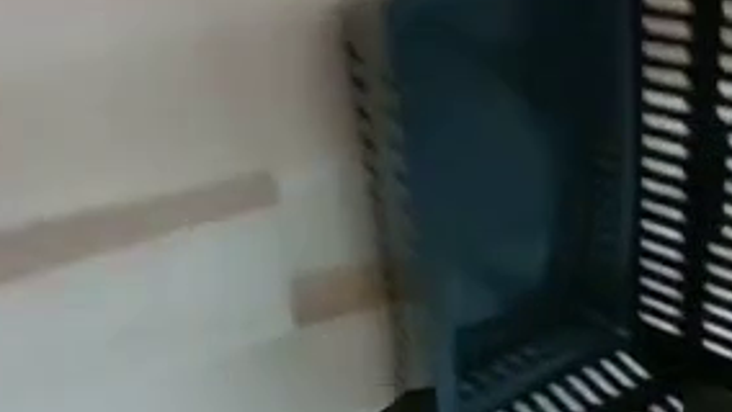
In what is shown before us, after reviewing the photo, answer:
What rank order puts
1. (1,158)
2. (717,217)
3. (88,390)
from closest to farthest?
(1,158)
(88,390)
(717,217)

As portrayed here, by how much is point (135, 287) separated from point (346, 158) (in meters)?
0.06

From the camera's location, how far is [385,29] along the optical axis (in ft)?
0.51

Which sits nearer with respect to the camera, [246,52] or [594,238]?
[246,52]

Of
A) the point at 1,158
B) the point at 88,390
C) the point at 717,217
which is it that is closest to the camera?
the point at 1,158

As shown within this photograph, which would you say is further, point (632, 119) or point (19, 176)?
point (632, 119)

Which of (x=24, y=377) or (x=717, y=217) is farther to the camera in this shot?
(x=717, y=217)

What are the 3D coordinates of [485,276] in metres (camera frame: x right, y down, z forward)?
(0.035, 0.021, 0.240)

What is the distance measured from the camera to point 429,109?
21.3cm

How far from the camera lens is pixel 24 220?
181 millimetres

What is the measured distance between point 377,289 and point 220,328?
0.140ft

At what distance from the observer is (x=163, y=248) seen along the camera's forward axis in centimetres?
19.6

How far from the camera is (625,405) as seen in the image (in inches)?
9.77

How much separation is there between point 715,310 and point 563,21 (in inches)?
3.82

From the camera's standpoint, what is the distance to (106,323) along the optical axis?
7.71 inches

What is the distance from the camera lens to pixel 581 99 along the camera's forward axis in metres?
0.23

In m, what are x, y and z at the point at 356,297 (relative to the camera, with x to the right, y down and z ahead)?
(-0.002, 0.025, 0.223)

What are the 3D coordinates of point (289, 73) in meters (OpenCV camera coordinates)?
(-0.016, -0.029, 0.196)

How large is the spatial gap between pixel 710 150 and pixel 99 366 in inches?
6.53

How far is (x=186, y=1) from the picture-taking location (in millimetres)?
181

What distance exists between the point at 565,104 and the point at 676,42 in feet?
0.11

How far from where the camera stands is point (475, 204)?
0.23 metres
